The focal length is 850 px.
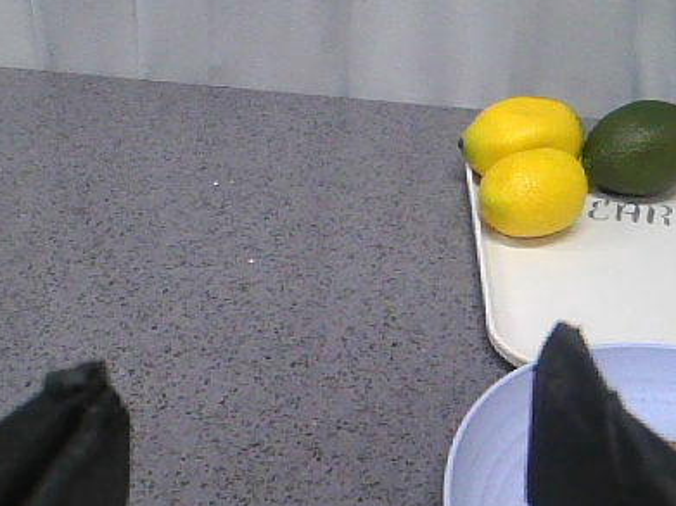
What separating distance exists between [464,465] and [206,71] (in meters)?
0.50

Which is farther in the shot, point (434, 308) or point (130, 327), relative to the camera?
point (434, 308)

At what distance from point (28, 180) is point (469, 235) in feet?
1.00

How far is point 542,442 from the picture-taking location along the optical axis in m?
0.11

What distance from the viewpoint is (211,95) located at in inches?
29.00

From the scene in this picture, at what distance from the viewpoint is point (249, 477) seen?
370 millimetres

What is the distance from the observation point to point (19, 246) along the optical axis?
0.52 m

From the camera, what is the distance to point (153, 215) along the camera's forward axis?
1.826ft

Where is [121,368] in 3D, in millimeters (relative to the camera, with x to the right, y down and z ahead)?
(-108, 58, 426)

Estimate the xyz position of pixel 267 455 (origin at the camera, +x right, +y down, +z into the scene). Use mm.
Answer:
(-32, 90, 382)

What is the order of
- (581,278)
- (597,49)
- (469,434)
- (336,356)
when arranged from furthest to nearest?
(597,49) → (581,278) → (336,356) → (469,434)

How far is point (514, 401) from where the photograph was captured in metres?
0.39

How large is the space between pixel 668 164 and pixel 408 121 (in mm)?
221

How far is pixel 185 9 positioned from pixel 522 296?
0.40 meters

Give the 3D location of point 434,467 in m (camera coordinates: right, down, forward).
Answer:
(0.043, 0.096, 0.381)

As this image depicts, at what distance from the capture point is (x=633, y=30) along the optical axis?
0.71 m

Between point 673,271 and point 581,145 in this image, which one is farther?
point 581,145

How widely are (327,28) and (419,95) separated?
100 millimetres

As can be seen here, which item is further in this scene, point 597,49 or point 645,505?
point 597,49

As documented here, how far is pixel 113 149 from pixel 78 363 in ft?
0.82

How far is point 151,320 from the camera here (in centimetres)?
46.2

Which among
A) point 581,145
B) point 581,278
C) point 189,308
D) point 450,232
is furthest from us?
point 581,145

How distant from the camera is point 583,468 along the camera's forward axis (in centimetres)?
9.8
